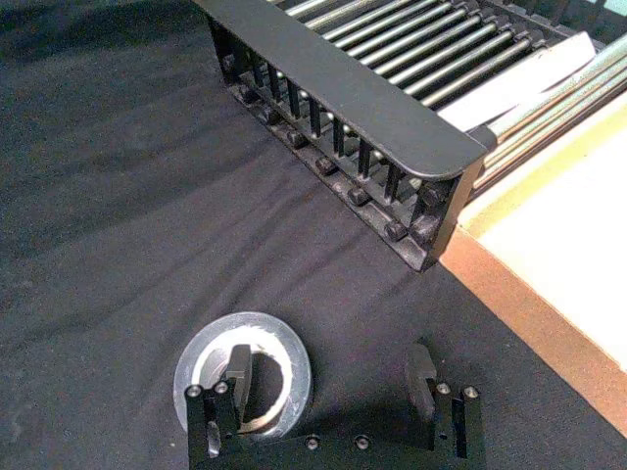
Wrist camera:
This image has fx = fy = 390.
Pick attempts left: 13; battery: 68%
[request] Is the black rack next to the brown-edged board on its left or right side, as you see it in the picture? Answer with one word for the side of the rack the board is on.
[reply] Right
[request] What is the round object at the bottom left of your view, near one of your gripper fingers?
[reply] It is a roll of silver-grey tape.
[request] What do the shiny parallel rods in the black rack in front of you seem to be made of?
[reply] They seem to be made of metal.
[request] What's the camera's distance to the silver tape at (202, 354)? Give it in cm.
[reply] approximately 18.3 cm
[request] Give the depth of point (564, 149) relative to the camera. Give it in cm.
[reply] approximately 20.9 cm
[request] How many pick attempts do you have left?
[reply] 13 pick attempts
